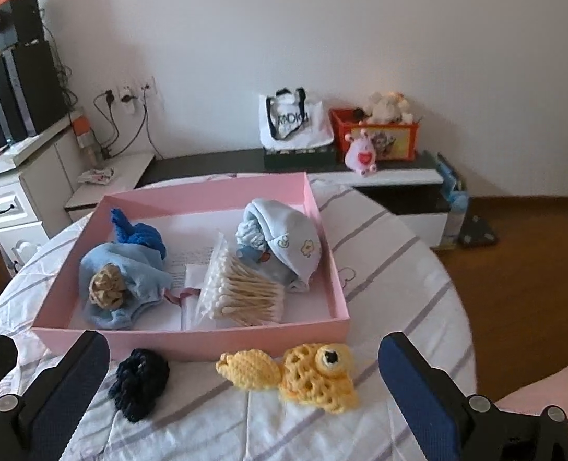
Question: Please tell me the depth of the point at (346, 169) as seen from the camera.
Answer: 118.7 cm.

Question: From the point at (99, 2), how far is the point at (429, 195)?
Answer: 157.7 cm.

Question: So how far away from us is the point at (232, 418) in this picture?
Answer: 20.8 cm.

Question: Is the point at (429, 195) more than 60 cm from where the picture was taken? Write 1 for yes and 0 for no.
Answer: 1

